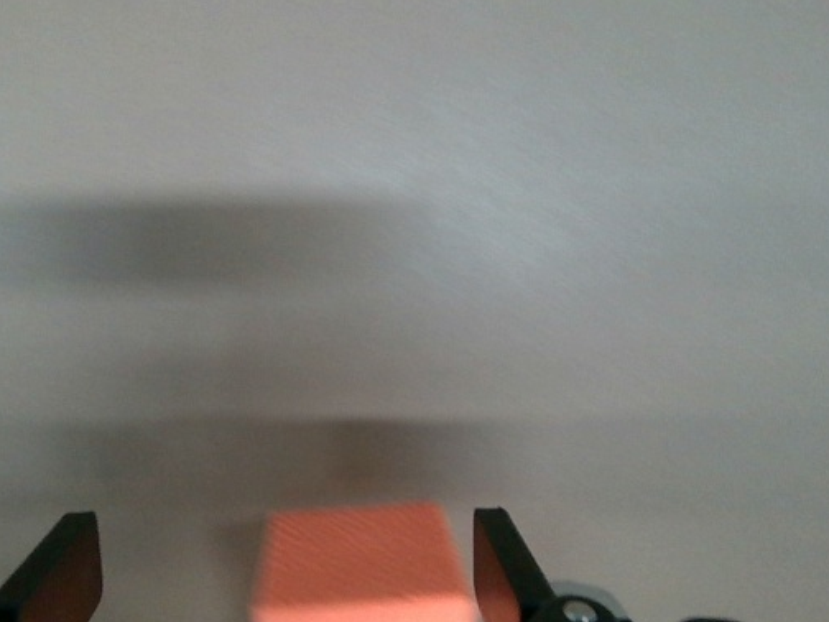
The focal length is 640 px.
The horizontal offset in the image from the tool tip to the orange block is 2 centimetres right.
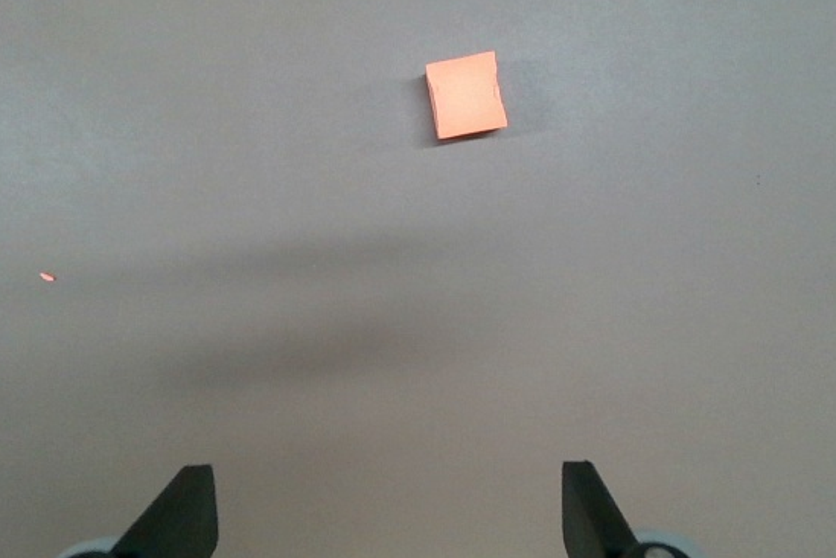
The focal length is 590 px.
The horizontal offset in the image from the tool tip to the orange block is 4 centimetres right.
